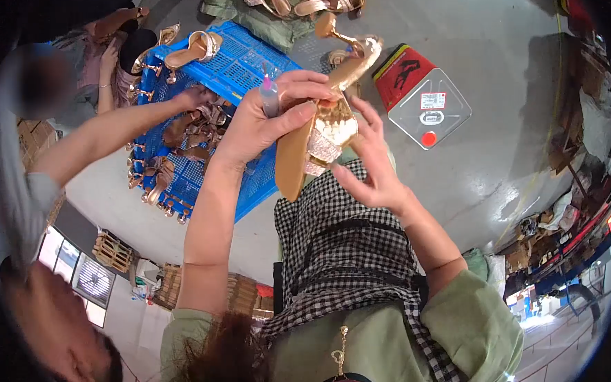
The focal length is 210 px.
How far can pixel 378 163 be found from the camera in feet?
0.807

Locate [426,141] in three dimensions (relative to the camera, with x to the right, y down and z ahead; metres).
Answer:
(0.426, -0.171, 0.643)

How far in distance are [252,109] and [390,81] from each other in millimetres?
636

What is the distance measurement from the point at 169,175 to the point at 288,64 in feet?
2.667

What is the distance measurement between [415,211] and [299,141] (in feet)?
0.674

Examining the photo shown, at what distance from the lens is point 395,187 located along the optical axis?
26.9 cm

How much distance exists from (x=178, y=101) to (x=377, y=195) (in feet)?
1.684

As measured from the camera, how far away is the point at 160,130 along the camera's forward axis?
2.575 ft

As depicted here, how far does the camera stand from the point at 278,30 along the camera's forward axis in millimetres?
654

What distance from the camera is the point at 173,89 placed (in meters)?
0.642

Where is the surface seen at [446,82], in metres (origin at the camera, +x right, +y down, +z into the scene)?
(0.421, -0.316, 0.464)

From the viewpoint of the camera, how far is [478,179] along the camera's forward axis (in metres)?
1.135

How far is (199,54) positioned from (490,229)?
2830 millimetres

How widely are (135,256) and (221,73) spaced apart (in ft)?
28.850

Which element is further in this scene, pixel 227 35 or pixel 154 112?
pixel 227 35

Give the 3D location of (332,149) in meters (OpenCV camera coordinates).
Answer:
(0.027, -0.043, 0.215)

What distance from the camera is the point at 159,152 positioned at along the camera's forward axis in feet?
3.186

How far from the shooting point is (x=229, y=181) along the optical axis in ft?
0.839

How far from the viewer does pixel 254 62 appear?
1.983 ft
